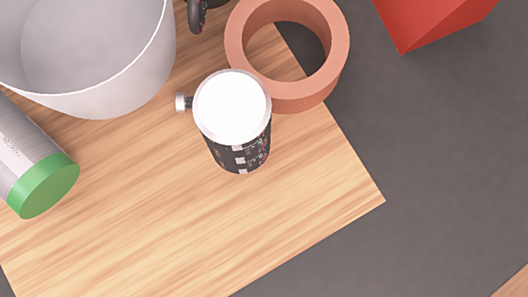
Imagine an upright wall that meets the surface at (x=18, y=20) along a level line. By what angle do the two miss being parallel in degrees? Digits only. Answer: 7
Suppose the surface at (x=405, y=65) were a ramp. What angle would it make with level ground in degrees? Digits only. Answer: 0
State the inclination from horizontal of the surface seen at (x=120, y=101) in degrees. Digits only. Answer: 84
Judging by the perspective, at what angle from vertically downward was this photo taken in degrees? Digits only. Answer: 11
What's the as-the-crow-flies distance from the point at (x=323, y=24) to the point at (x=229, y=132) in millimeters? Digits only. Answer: 172
